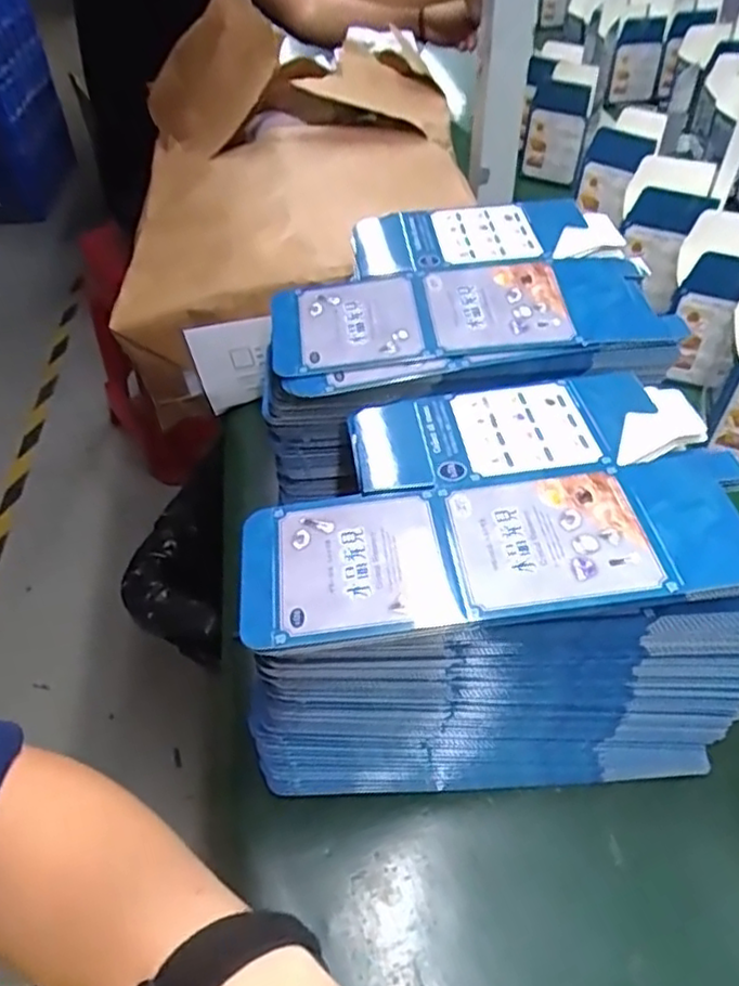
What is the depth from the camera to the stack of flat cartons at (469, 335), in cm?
50.1
